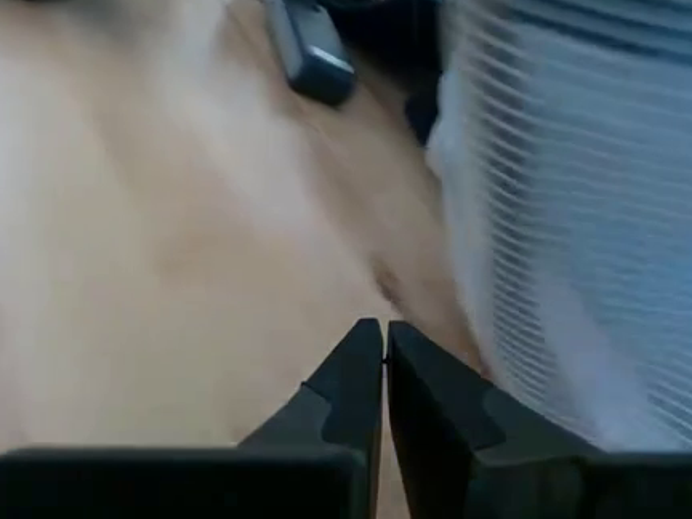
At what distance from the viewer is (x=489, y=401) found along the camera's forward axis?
0.230 feet

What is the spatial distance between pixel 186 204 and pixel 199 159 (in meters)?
0.029

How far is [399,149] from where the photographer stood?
32.2 cm

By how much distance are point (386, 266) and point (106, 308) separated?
12.0cm

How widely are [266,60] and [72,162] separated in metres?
0.169

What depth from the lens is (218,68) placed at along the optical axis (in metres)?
0.254

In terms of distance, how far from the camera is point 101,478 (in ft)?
0.110

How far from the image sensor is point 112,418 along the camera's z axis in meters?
0.112

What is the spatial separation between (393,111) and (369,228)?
162 millimetres

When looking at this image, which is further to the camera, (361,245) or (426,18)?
(426,18)

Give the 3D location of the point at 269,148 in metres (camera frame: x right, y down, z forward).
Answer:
(-0.034, -0.050, 0.231)

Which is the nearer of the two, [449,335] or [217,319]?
[217,319]

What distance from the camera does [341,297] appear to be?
188mm

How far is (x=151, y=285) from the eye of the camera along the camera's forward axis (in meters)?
0.142

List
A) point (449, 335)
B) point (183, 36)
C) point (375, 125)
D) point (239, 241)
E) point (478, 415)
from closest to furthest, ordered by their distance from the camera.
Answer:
1. point (478, 415)
2. point (239, 241)
3. point (449, 335)
4. point (183, 36)
5. point (375, 125)

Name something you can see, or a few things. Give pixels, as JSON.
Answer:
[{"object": "netting", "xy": [628, 209]}]

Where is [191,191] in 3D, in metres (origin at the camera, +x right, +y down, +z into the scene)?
(-0.054, -0.024, 0.179)

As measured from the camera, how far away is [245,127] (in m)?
0.231
